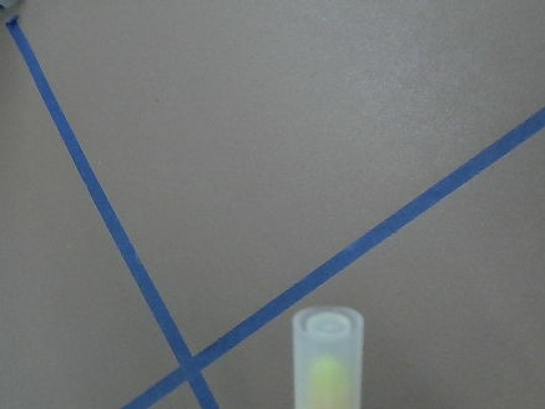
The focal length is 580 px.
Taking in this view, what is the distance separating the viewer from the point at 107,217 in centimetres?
41.4

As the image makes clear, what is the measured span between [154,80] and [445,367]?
0.292 m

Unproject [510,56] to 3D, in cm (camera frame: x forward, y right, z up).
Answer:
(35.5, 14.5, 9.0)

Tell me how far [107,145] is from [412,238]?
0.238 metres

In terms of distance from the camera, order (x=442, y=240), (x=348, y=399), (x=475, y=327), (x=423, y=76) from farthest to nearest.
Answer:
(x=423, y=76) > (x=442, y=240) > (x=475, y=327) > (x=348, y=399)

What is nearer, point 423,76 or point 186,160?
point 423,76

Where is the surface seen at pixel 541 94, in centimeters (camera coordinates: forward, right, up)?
(34.1, 15.8, 6.5)

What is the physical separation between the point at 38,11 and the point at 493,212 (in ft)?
1.362

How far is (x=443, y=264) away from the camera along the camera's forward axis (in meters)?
0.326

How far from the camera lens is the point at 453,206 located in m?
0.335

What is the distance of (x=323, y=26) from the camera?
0.408m

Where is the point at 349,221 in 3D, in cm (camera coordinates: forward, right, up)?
(35.3, 4.8, -1.0)

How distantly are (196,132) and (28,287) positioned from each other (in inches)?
6.54

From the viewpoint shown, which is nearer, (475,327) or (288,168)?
(475,327)

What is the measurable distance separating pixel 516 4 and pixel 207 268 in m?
0.257

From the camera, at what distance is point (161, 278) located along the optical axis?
1.256 feet

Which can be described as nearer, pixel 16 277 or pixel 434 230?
pixel 434 230

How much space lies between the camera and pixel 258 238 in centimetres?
36.9

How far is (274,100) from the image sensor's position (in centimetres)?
40.1

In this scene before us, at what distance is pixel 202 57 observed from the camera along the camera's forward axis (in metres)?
0.435

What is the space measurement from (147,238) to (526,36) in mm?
275

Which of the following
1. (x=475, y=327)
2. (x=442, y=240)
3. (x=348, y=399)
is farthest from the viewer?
(x=442, y=240)

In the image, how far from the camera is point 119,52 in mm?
464
